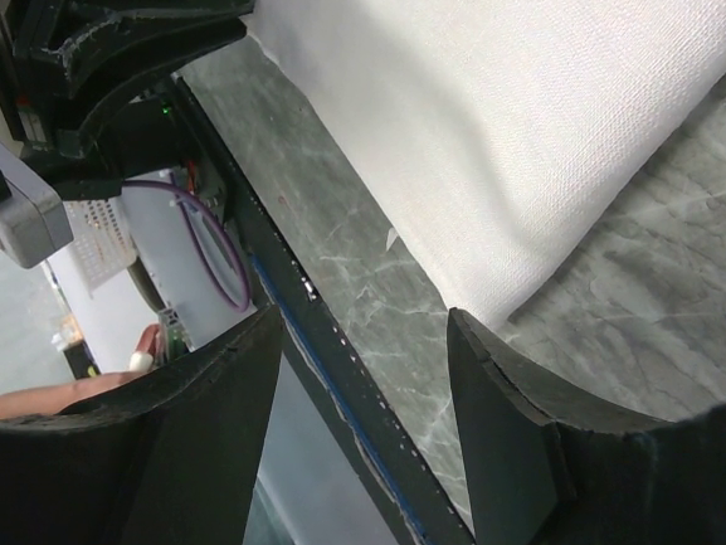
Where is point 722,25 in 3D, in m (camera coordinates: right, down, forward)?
(0.084, -0.058, 0.111)

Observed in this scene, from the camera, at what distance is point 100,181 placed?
40.7cm

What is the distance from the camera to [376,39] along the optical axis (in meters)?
0.211

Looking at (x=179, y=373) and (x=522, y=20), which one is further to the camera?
(x=522, y=20)

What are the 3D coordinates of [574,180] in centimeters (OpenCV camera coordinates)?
(6.7, -2.9, 15.3)

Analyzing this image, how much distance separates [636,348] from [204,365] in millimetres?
146

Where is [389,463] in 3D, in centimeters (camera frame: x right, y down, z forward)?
(2.0, 14.3, 37.3)

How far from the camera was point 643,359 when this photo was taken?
6.66 inches

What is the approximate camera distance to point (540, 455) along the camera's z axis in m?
0.061

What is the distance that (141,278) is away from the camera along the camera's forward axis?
106.3 centimetres

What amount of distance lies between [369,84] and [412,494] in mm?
283

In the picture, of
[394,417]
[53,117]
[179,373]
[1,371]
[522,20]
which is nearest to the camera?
[179,373]

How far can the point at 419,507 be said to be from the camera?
358 millimetres

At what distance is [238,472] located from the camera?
0.108 meters

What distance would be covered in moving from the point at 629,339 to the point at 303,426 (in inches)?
15.31

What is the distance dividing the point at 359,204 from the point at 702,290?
0.575 ft

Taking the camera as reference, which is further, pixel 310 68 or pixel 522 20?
pixel 310 68

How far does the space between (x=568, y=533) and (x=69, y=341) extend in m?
2.790

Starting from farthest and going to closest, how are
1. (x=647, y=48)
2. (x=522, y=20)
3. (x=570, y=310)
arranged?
(x=570, y=310) > (x=522, y=20) > (x=647, y=48)

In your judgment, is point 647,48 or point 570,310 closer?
point 647,48

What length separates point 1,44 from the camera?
0.189 meters

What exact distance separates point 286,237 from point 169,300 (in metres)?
0.563

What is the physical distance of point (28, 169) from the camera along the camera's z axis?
0.605 ft
